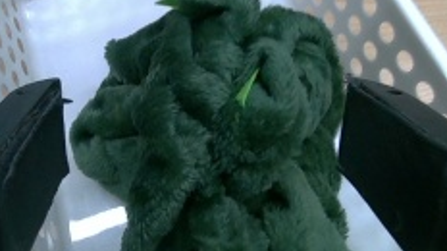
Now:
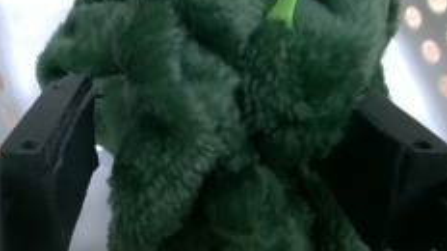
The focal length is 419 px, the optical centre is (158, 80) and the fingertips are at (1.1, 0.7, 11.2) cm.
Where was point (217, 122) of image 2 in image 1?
[195, 161]
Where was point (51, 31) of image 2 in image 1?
[83, 105]
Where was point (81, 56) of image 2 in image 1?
[106, 123]
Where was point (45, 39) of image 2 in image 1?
[78, 111]
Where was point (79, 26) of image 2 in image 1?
[106, 101]
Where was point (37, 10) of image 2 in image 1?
[69, 89]
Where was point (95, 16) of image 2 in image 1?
[117, 94]
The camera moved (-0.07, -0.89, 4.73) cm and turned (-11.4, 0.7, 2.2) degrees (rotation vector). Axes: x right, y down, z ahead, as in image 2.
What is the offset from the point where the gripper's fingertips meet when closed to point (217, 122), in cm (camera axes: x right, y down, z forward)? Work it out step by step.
Same point in image 1: (195, 161)
Lens distortion: small
With the camera's turn undone = (195, 161) rotated by (11.4, -0.7, -2.2) degrees = (191, 75)
Parallax in y = 75 - 122 = -47 px
Pixels from centre = 75 - 80 = -5 px
Depth = (focal length × move down - pixels from centre × move ahead) / parallax = (419 × (-0.89) - (-5) × 4.73) / (-47) = (-372.91 - (-23.65)) / (-47) = -349.26 / (-47) = 7.4 cm
Right of the camera = (x - centre x) × depth / focal length = (217 - 158) × 7.4 / 419 = 1.0 cm
Down from the camera = (y - centre y) × depth / focal length = (122 - 80) × 7.4 / 419 = 0.7 cm
Offset = (right, down, depth) - fingertips = (1.0, 0.7, 7.4) - (1.1, 0.7, 11.2) = (-0.1, 0.0, -3.8) cm
Between the fingers? maybe
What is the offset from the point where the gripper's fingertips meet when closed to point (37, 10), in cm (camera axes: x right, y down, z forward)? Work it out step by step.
Same point in image 1: (69, 89)
Lens distortion: small
With the camera's turn undone = (69, 89) rotated by (11.4, -0.7, -2.2) degrees = (61, 8)
Parallax in x = 61 - 37 = 24 px
Pixels from centre = 61 - 158 = -97 px
Depth = (focal length × move right - pixels from centre × move ahead) / parallax = (419 × (-0.07) - (-97) × 4.73) / 24 = (-29.33 - (-458.81)) / 24 = 429.48 / 24 = 17.9 cm
Right of the camera = (x - centre x) × depth / focal length = (37 - 158) × 17.9 / 419 = -5.2 cm
Down from the camera = (y - centre y) × depth / focal length = (10 - 80) × 17.9 / 419 = -3.0 cm
Offset = (right, down, depth) - fingertips = (-5.2, -3.0, 17.9) - (1.1, 0.7, 11.2) = (-6.3, -3.7, 6.7) cm
Between the fingers? no
